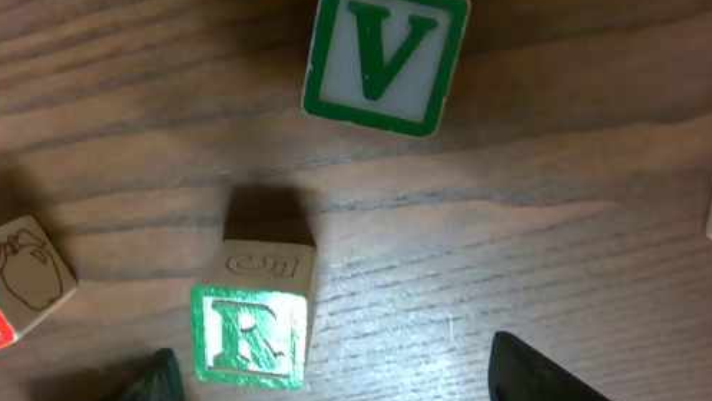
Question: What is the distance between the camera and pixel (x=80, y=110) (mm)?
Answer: 131 millimeters

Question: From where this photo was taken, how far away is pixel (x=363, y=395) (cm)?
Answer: 15.9 centimeters

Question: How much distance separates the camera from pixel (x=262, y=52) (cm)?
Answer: 12.6 centimeters

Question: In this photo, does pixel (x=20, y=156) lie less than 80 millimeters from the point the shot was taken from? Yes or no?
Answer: no

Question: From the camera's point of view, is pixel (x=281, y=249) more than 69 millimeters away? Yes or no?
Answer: yes

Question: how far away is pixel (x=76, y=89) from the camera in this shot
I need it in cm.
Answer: 12.9 centimeters

